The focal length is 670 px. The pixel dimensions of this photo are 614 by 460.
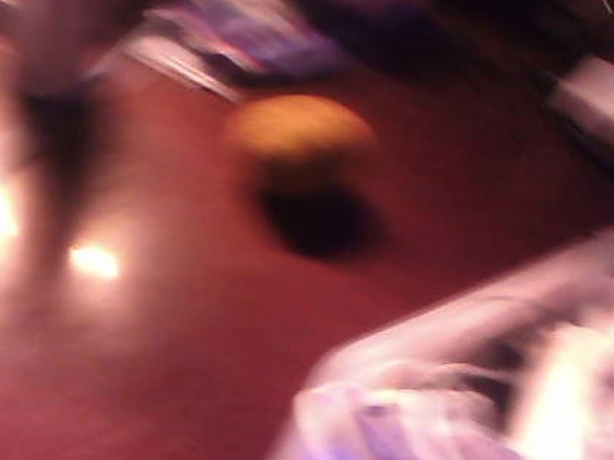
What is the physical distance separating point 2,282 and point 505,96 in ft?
1.34

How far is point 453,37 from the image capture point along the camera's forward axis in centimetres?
59.8

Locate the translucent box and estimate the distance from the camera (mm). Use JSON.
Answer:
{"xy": [539, 428], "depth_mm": 268}

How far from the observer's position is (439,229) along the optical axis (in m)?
0.42

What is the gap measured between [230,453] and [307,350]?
0.220ft

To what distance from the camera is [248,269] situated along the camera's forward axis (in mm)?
364

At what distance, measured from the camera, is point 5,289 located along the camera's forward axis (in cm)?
31.9

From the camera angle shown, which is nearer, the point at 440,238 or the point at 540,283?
the point at 540,283

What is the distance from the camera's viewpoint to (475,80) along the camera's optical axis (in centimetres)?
56.0

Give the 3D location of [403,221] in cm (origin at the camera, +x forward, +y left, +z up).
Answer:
(42.1, -6.1, 0.5)

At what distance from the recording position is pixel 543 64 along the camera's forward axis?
0.61 m

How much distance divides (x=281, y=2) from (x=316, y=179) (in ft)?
0.70

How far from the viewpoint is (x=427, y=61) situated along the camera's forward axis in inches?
22.03

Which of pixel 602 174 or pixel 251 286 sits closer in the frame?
pixel 251 286

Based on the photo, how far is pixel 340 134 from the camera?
1.268ft

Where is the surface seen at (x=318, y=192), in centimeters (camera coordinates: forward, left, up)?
(40.5, -0.7, 2.3)

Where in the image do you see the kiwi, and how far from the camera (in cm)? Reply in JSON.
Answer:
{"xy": [300, 129], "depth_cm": 37.3}

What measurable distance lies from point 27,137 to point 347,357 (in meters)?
0.22

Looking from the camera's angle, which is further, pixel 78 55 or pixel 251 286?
pixel 78 55
